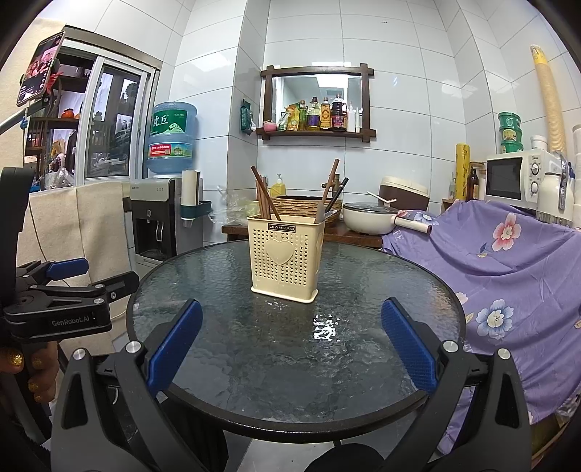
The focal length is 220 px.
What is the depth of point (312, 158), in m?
1.39
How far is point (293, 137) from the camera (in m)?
1.39
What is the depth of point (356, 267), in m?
0.61
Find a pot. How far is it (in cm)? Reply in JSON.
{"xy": [362, 217], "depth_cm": 96.8}
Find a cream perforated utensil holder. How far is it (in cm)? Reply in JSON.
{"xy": [285, 249], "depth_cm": 40.5}
